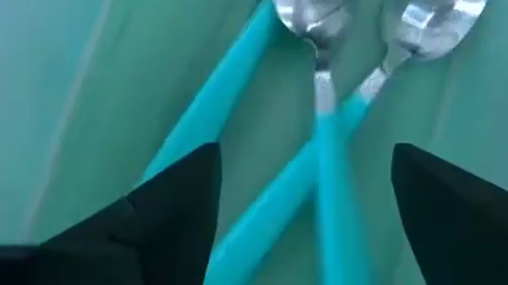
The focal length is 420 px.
Prompt: If the gripper's shell got scuffed by the teal handle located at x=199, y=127, which side, left or right in the camera's view, would the scuff least likely be on?
Response: right

Prompt: Would telling the robot to swing its gripper rightward in the camera frame send it toward it or away from it, with respect to the teal handle?
Response: away from it

